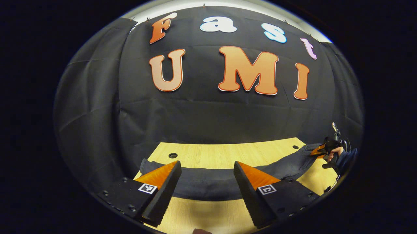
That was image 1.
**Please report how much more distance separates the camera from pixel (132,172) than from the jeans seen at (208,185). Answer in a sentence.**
The front-to-back separation from the jeans seen at (208,185) back to pixel (132,172) is 10.8 inches.

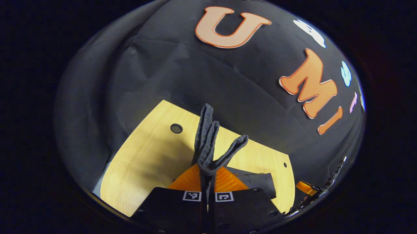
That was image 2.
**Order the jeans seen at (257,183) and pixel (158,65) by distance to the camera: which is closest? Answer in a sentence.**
Comparing the jeans seen at (257,183) with pixel (158,65), the nearer to the camera is the jeans seen at (257,183).

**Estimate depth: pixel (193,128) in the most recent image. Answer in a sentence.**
Measured from the camera, pixel (193,128) in the most recent image is 21.0 inches away.

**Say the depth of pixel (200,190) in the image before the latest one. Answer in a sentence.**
The camera depth at pixel (200,190) in the image before the latest one is 12.9 inches.

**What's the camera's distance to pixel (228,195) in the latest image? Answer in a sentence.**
Pixel (228,195) in the latest image sits 2.4 inches from the camera.

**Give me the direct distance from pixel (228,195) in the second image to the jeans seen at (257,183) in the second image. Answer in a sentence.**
Measured in 3D, the distance from pixel (228,195) in the second image to the jeans seen at (257,183) in the second image is 19.2 inches.

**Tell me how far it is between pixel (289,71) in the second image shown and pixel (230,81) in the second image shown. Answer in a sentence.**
The straight-line distance between pixel (289,71) in the second image shown and pixel (230,81) in the second image shown is 10.9 inches.

